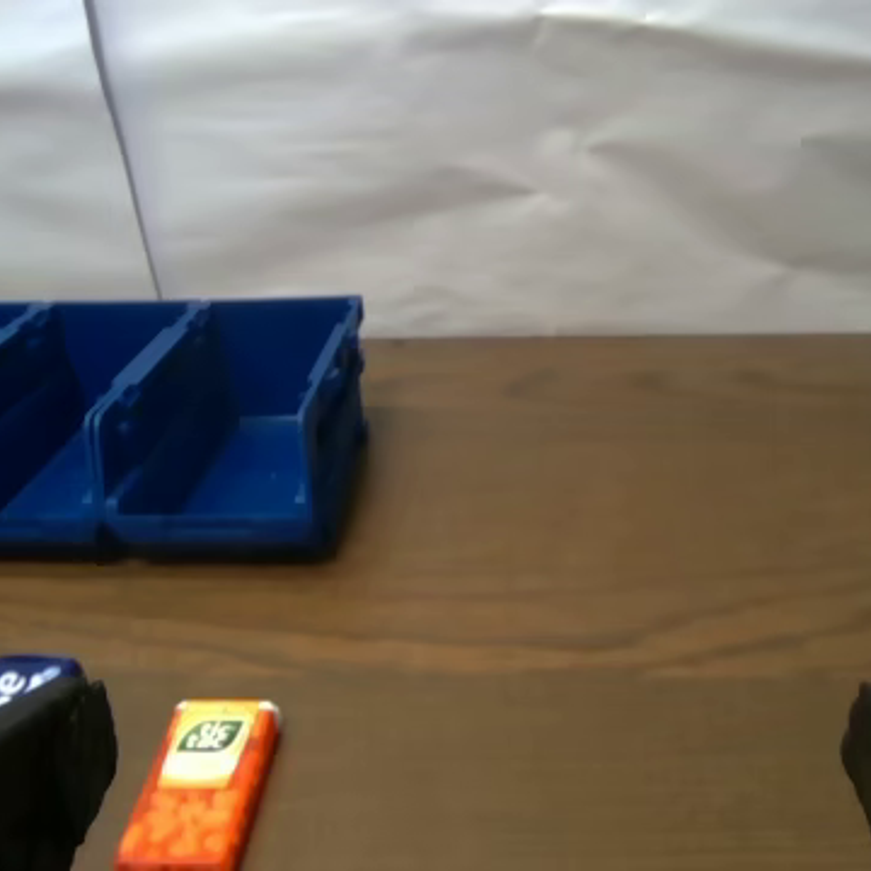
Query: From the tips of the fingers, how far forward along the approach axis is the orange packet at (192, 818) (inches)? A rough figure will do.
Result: The orange packet at (192, 818): 4in.
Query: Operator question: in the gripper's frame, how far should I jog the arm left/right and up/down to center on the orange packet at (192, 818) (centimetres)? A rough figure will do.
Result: The gripper should go 10cm left and 15cm down.
